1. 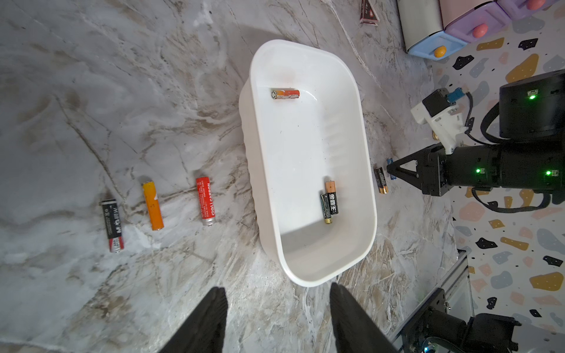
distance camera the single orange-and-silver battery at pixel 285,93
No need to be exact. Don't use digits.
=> Twenty-seven centimetres
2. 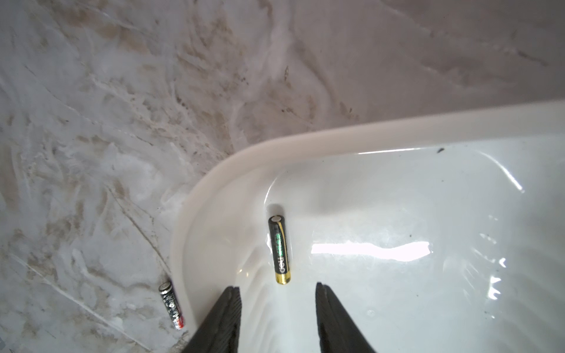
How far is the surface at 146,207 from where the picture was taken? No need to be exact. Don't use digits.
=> Fifteen centimetres
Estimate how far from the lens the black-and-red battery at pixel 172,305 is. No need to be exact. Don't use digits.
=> Seventeen centimetres
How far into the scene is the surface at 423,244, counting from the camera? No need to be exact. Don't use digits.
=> Eleven centimetres
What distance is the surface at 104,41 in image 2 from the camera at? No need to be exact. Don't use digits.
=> Twelve centimetres
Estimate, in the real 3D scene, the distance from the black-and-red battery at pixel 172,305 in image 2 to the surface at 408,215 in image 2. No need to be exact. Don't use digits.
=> Twenty centimetres
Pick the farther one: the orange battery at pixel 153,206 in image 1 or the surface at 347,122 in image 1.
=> The surface at 347,122 in image 1
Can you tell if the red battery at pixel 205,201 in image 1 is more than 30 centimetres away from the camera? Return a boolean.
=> False
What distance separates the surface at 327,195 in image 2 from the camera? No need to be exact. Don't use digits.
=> Twelve centimetres
